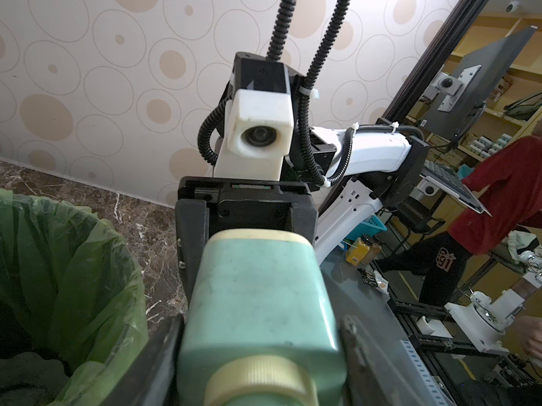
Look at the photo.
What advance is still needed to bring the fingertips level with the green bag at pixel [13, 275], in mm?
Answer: Something like 131 mm.
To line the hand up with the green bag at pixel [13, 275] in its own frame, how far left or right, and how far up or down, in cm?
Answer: It's 24.6 cm left and 11.0 cm down.
